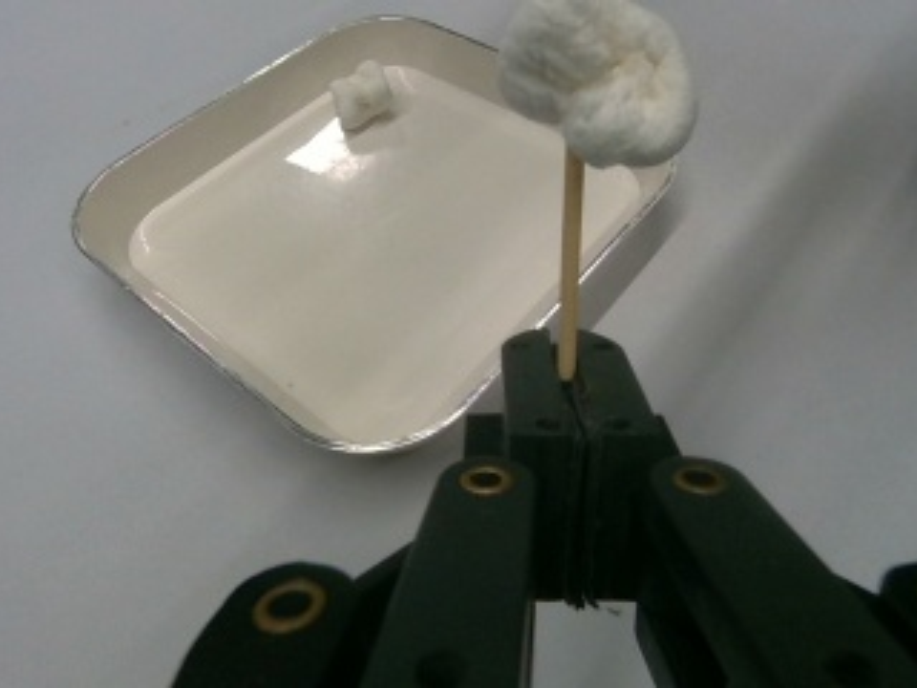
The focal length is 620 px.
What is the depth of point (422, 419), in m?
0.166
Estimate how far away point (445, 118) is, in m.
0.235
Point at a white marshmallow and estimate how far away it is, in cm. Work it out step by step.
Pixel: (359, 93)
Endpoints: (335, 107), (386, 81)
Apparent span = √((386 - 335)² + (107 - 81)²) = 57 px
Physical span ≈ 2.1 cm
Distance = focal length × physical span / apparent span = 620 × 2.1 / 57 = 22.8 cm
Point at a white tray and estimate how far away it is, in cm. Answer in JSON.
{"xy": [339, 253], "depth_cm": 20.0}
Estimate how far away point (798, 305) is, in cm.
18.4
